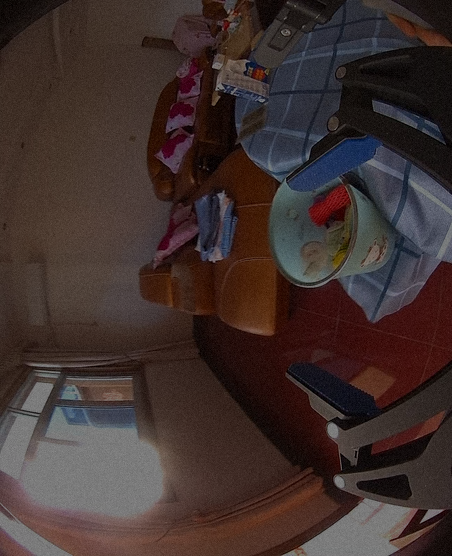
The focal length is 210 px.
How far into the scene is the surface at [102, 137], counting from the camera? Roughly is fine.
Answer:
Roughly 2135 mm.
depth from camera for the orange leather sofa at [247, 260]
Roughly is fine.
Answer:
Around 1009 mm.
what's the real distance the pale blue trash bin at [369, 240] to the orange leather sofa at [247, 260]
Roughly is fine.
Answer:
roughly 739 mm
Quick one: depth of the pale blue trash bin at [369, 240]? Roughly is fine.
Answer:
It's roughly 282 mm from the lens.
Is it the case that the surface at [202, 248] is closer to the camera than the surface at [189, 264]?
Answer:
yes
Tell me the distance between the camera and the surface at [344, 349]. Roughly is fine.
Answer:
Somewhere near 889 mm.
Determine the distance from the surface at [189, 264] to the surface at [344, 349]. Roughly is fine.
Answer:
approx 1023 mm
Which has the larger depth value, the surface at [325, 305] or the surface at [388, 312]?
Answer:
It would be the surface at [325, 305].
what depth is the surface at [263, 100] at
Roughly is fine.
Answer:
The depth is 405 mm.
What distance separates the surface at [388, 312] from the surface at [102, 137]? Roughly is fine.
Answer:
It's about 3442 mm.
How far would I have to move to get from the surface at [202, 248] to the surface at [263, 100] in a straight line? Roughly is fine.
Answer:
Straight line: 843 mm.
